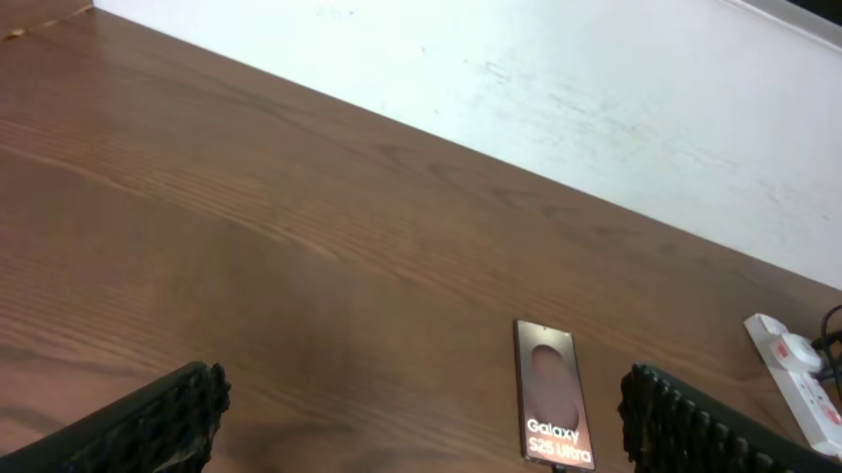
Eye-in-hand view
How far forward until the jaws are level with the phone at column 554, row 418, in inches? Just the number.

9.6

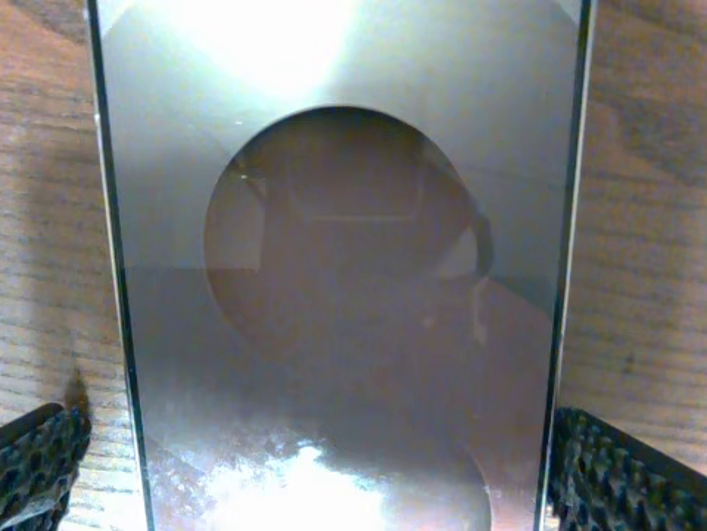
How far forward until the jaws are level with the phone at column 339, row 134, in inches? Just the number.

0.5

